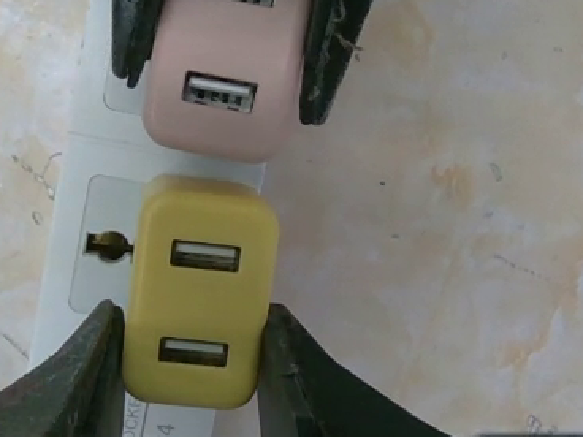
Pixel (2, 59) and pixel (387, 75) differ in depth, and the closer of them is pixel (2, 59).
Pixel (266, 292) and pixel (45, 136) differ in depth, and the closer of them is pixel (266, 292).
Pixel (293, 10) and pixel (558, 190) differ in depth, and the closer of them is pixel (293, 10).
Looking through the camera, pixel (514, 260) is about 22.3 cm away.
